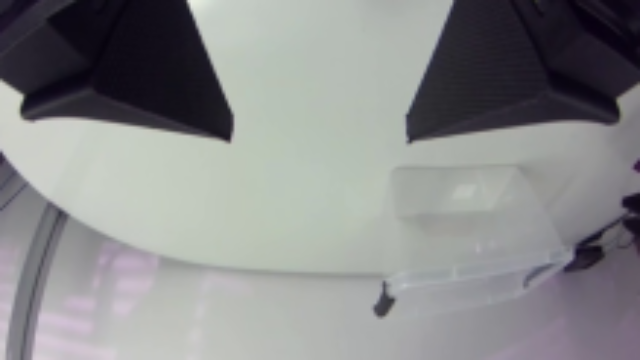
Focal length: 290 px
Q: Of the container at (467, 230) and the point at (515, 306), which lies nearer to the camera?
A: The container at (467, 230)
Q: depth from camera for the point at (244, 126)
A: 13.2 inches
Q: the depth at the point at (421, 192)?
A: 14.7 inches
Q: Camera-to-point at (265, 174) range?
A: 16.1 inches
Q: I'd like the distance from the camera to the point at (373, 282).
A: 29.0 inches
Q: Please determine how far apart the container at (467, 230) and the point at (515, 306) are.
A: 28.4 inches
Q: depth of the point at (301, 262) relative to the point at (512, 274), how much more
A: 9.7 inches
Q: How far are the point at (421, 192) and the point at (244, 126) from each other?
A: 9.7 inches
